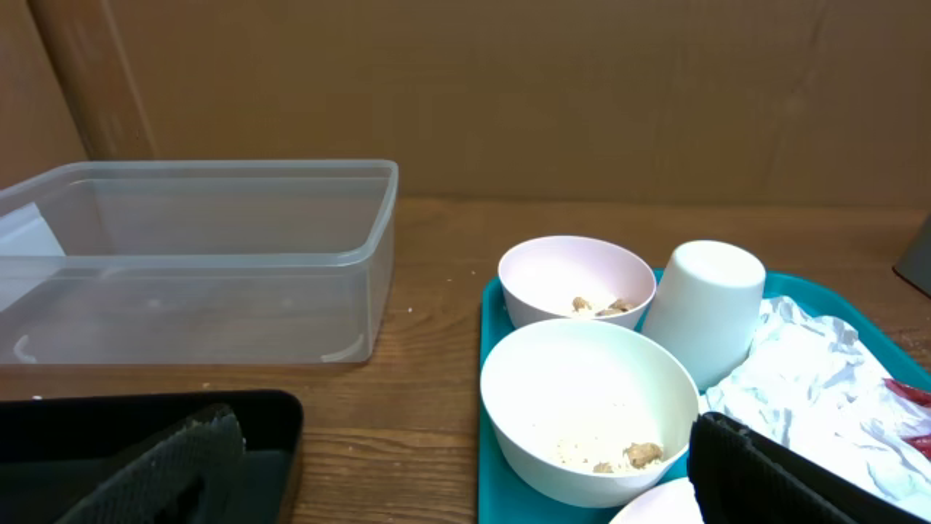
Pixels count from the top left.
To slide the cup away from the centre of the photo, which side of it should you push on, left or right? left
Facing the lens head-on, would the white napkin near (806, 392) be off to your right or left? left
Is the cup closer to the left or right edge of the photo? right
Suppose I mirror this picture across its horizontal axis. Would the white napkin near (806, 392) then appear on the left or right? right
